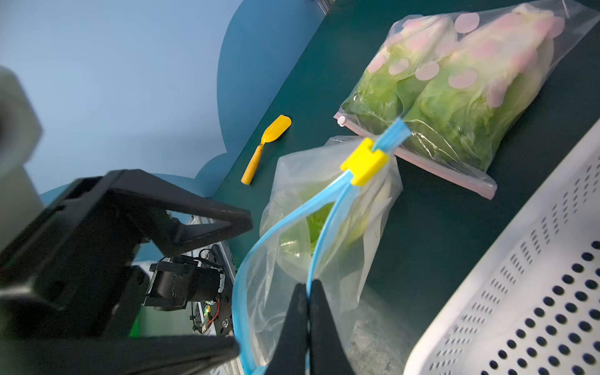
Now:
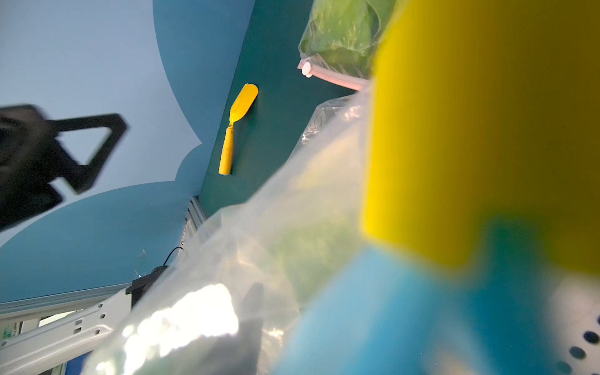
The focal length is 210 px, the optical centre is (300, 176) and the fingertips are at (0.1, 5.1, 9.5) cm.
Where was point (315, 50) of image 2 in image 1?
[353, 111]
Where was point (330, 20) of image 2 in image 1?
[369, 97]
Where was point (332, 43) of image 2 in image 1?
[368, 111]
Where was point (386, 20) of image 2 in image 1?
[408, 110]
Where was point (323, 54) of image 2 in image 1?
[359, 116]
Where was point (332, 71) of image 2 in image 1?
[361, 128]
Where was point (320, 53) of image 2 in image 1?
[356, 114]
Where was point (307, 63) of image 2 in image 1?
[342, 116]
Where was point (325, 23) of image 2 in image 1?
[365, 98]
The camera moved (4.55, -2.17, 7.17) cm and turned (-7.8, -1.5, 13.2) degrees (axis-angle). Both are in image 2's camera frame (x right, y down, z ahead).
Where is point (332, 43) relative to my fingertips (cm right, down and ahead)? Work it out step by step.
Same point in image 1: (368, 111)
Lens distortion: small
Without the rotation = (368, 111) rotated by (7.8, 1.5, -13.2) degrees = (357, 62)
Shift in x = 357 - 332 = 25 px
Pixels from centre = 357 - 300 = 57 px
Depth = (focal length · move right - pixels from centre · move ahead) / shift = (210 · 4.55 - 57 · 7.17) / 25 = (955.5 - 408.69) / 25 = 546.81 / 25 = 21.9 cm
Right of the camera ≈ 3.4 cm
Down from the camera ≈ -12.9 cm
Offset = (right, down, depth) - fingertips = (3.4, -12.9, 21.9) - (0.1, 5.1, 9.5) = (3.3, -18.0, 12.4) cm
Is that point where the fingertips would close? no
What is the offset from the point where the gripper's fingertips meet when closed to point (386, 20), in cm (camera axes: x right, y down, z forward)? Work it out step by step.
Same point in image 1: (408, 110)
Lens distortion: small, but non-square pixels can throw off triangulation
Depth ≈ 17.1 cm
Right of the camera ≈ 7.0 cm
Down from the camera ≈ -11.8 cm
Offset = (right, down, depth) - fingertips = (7.0, -11.8, 17.1) - (0.1, 5.1, 9.5) = (6.9, -16.9, 7.6) cm
Is that point where the fingertips would close? no
